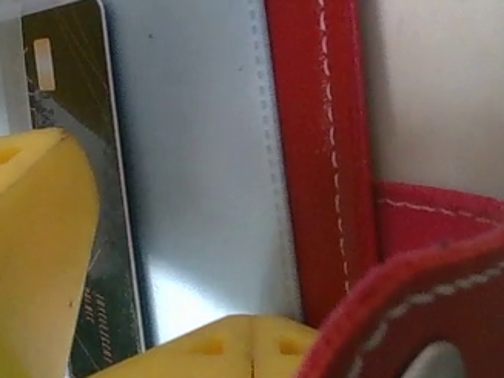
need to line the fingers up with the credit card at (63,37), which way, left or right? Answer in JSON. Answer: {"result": "left"}
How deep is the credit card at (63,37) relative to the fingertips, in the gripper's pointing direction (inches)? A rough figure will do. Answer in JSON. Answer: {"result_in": 2}
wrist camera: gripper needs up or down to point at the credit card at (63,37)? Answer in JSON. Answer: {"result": "up"}
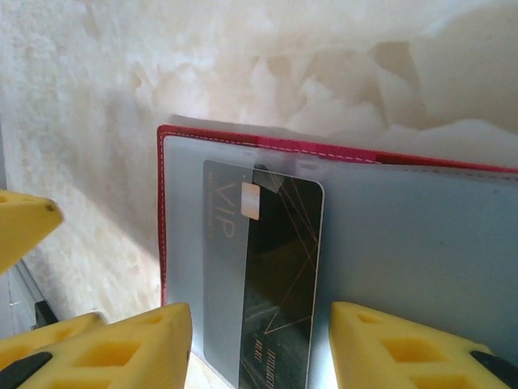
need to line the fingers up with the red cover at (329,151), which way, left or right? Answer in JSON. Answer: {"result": "right"}
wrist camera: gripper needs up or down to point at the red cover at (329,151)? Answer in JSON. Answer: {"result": "up"}
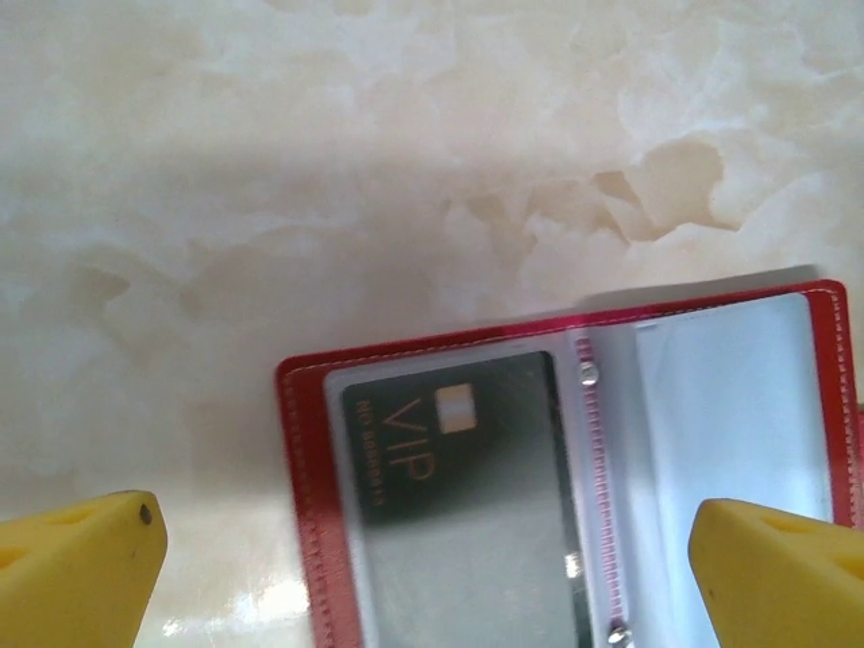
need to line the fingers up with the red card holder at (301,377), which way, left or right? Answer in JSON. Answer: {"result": "left"}
